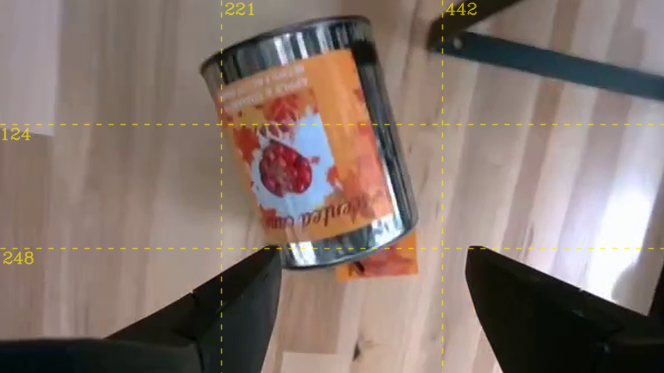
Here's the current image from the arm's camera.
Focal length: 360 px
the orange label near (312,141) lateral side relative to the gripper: left
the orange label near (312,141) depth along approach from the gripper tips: 3.5 centimeters
